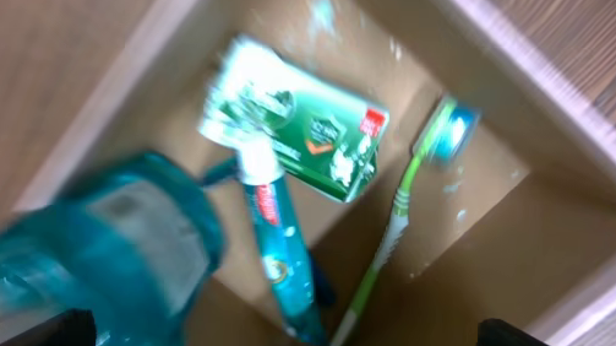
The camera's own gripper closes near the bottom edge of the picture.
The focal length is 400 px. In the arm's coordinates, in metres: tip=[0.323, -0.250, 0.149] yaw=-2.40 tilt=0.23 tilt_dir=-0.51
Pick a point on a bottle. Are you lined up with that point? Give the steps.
Bottle: pixel (112, 253)
Where the gripper would land: (299, 187)
Error right in the image ≈ -0.066 m
Error up in the image ≈ -0.002 m
Image right, in the arm's axes = (cos(yaw), sin(yaw)) = (cos(-2.40), sin(-2.40)) = (-0.737, -0.675)
Image up, in the arm's axes = (-sin(yaw), cos(yaw)) = (0.675, -0.737)
Move = error right · image right + error up · image up = -0.066 · (-0.737, -0.675) + (-0.002) · (0.675, -0.737) = (0.047, 0.046) m
New position = tip + move = (0.323, -0.250) + (0.047, 0.046) = (0.370, -0.204) m
Distance to move = √(0.047² + 0.046²) = 0.066 m
Lined up (within 0.02 m)? 0.066 ≥ 0.02, so no
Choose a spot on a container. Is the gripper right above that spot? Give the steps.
Container: pixel (530, 238)
Where the gripper would land: (299, 187)
Error right in the image ≈ 0.114 m
Error up in the image ≈ -0.012 m
Image right, in the arm's axes = (cos(yaw), sin(yaw)) = (cos(-2.40), sin(-2.40)) = (-0.737, -0.675)
Image up, in the arm's axes = (-sin(yaw), cos(yaw)) = (0.675, -0.737)
Move = error right · image right + error up · image up = 0.114 · (-0.737, -0.675) + (-0.012) · (0.675, -0.737) = (-0.092, -0.068) m
New position = tip + move = (0.323, -0.250) + (-0.092, -0.068) = (0.231, -0.318) m
Distance to move = √((-0.092)² + (-0.068)²) = 0.114 m
Lined up (within 0.02 m)? 0.114 ≥ 0.02, so no
